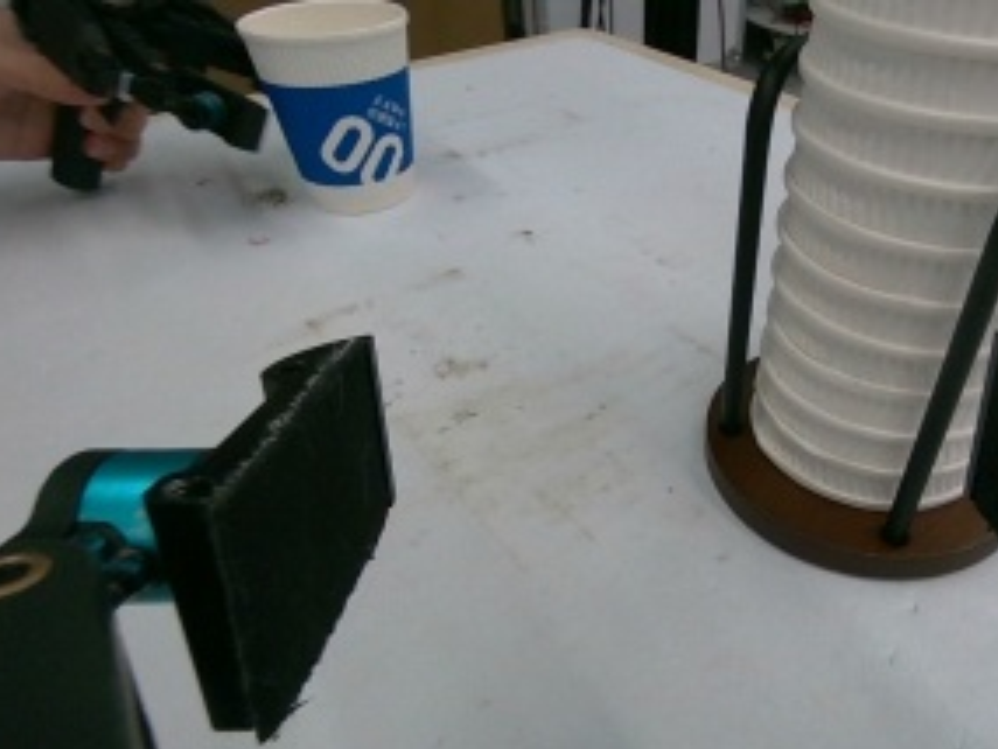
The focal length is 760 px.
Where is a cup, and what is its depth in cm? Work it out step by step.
Pixel: (327, 47)
Endpoints: (274, 109), (407, 104)
Size in pixels = √((407 − 274)² + (109 − 104)²) = 133 px
Physical size ≈ 6.5 cm
Depth = focal length × physical size ÷ size in pixels = 760 × 6.5 ÷ 133 = 37.1 cm
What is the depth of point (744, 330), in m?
0.23
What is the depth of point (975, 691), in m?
0.20
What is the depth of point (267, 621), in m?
0.07
